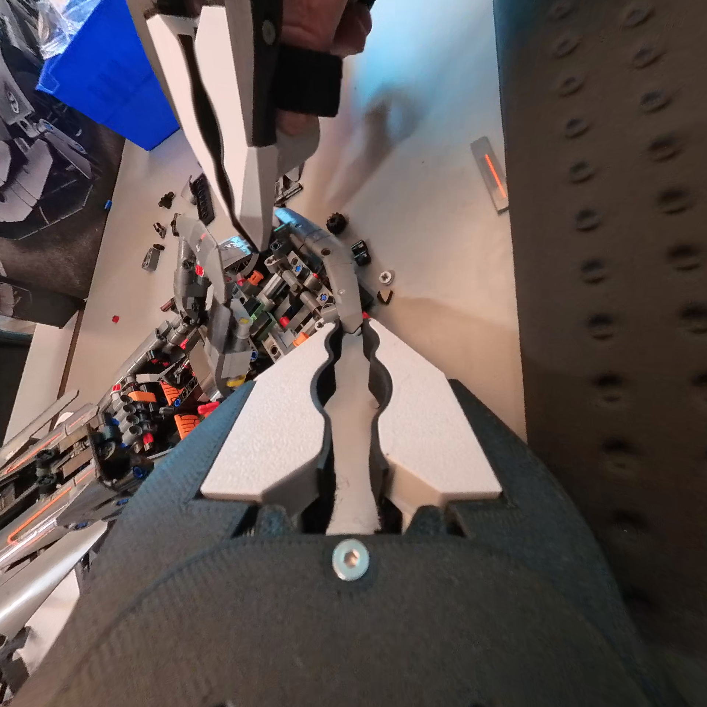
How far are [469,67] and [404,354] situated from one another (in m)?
0.194

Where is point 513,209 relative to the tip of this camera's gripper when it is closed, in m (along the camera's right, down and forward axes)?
(0.075, -0.052, -0.012)

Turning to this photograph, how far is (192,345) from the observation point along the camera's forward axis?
0.631 feet

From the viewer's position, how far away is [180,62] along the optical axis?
5.13 inches

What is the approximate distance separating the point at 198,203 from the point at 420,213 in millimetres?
239

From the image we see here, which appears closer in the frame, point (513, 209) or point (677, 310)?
point (677, 310)

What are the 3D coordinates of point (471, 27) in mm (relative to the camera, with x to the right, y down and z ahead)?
(73, -201, 183)

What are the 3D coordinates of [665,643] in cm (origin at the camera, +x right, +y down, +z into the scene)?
(8.8, 8.2, 8.3)

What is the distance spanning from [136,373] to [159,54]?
179 millimetres

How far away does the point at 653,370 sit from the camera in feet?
0.317

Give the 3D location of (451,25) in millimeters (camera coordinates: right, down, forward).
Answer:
(63, -212, 192)

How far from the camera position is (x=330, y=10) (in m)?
0.121

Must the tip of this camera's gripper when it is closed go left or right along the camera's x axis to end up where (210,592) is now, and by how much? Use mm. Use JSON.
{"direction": "left", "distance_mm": 22}

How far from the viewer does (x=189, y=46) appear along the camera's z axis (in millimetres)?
127

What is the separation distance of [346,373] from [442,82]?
0.192 meters

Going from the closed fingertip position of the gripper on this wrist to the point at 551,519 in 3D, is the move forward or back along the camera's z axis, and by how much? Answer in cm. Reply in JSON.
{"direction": "back", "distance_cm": 9.3}

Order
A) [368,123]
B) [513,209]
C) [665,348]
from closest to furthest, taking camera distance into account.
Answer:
1. [665,348]
2. [513,209]
3. [368,123]

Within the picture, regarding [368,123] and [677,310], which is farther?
[368,123]

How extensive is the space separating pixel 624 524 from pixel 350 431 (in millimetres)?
115

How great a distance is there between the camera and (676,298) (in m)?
0.097

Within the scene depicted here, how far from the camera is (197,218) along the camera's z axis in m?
0.299

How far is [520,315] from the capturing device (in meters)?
0.130

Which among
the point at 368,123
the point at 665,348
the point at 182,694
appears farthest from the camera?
the point at 368,123

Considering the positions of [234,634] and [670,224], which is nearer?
[234,634]

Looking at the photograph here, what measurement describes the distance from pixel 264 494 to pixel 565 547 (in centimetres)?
5.8

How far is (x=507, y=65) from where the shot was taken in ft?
0.488

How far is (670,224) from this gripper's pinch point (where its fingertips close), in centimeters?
12.3
